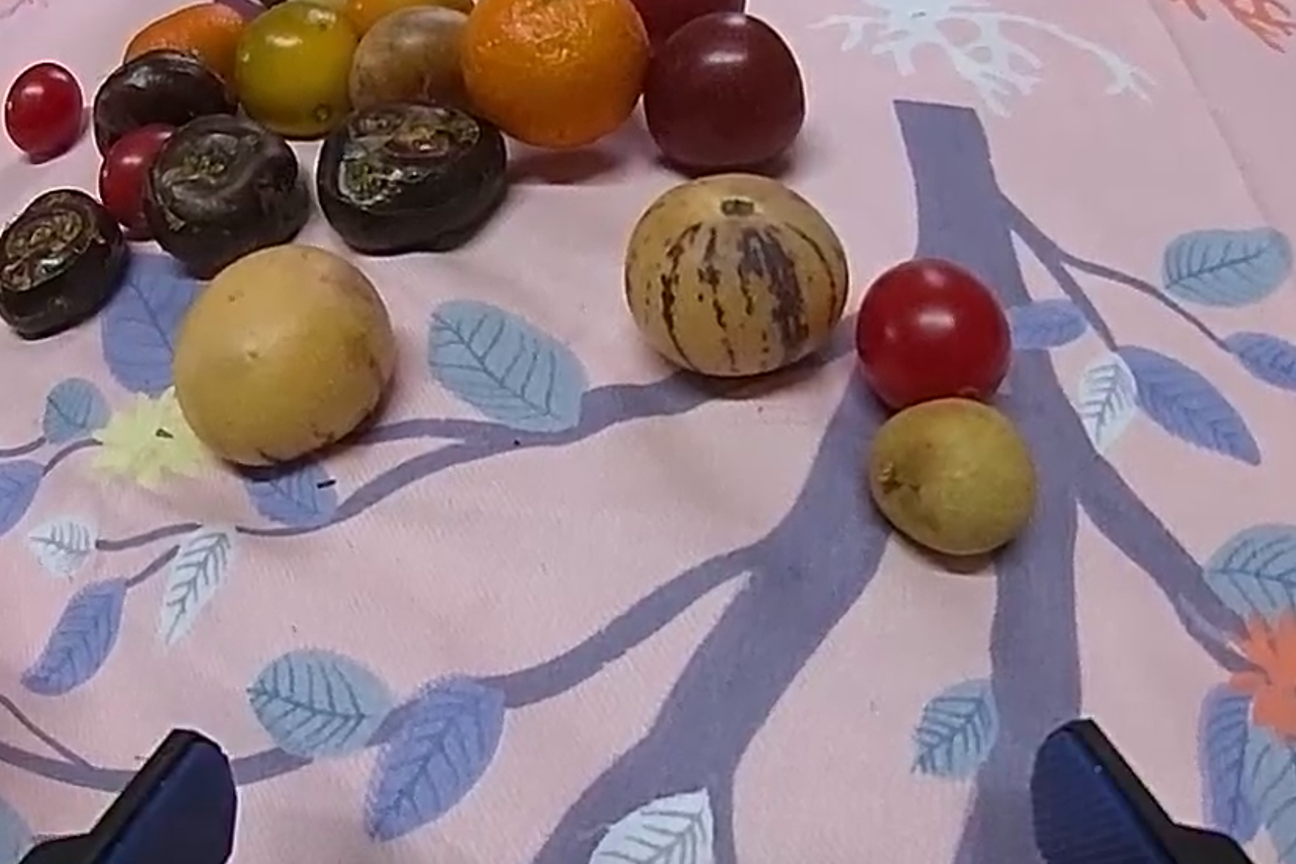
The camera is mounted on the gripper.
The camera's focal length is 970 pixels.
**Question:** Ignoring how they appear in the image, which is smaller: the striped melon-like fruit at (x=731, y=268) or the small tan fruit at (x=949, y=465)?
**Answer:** the small tan fruit

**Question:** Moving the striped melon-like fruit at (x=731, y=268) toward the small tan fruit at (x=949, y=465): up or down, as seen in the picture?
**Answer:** down

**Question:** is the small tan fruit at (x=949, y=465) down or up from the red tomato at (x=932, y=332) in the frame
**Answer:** down

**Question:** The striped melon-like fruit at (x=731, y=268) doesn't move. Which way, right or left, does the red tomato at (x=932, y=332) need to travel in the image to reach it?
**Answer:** left

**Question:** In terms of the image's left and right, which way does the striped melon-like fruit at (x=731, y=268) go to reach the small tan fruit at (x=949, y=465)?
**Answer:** right

